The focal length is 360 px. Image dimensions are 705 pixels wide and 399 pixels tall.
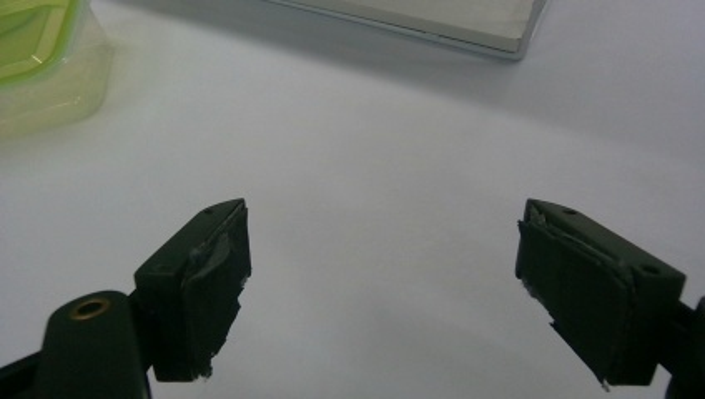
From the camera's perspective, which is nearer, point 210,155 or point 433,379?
point 433,379

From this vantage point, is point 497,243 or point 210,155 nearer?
point 497,243

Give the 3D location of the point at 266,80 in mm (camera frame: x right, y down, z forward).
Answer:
(-60, -83, 253)

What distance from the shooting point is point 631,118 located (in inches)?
7.77

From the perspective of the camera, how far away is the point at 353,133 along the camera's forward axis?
0.221 metres

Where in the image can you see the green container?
(40,57)

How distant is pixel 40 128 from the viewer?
0.264 m

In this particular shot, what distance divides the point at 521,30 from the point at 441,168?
103 mm

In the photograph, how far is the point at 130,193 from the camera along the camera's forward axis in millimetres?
224

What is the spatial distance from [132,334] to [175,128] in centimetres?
21.7

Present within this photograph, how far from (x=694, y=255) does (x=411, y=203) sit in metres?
0.129

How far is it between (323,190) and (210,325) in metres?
0.136

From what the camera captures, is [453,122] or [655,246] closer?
[655,246]

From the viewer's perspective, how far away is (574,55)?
22.2 cm

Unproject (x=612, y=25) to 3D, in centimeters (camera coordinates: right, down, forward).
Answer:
(16.6, -11.0, 22.8)

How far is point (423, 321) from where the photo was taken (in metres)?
0.166

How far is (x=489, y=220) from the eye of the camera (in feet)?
0.602

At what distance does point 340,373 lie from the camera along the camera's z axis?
6.32 inches
